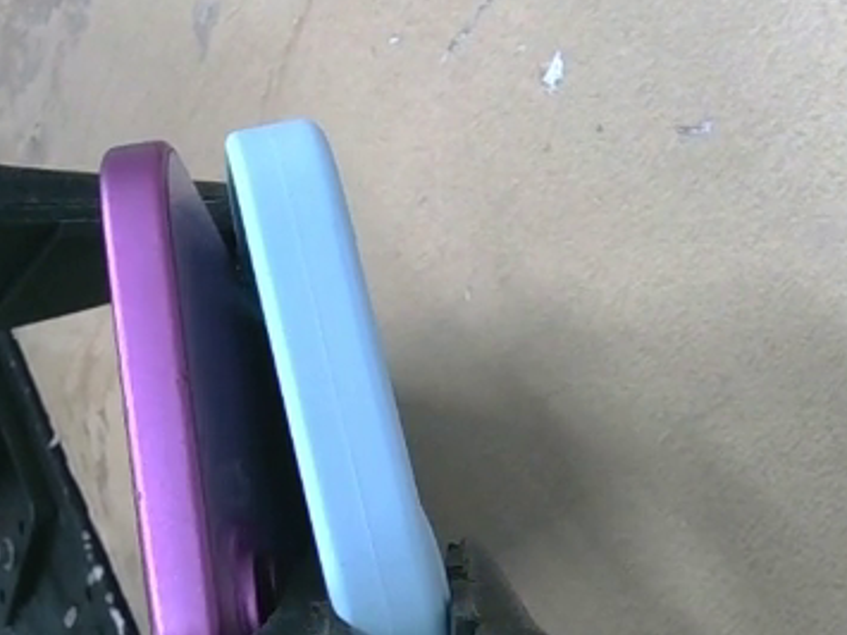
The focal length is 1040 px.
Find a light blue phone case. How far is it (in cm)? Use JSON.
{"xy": [371, 531], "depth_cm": 10.9}
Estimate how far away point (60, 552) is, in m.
0.398
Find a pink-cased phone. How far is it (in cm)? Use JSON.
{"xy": [223, 528], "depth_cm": 11.1}
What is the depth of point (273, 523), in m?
0.125
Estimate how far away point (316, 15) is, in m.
0.256
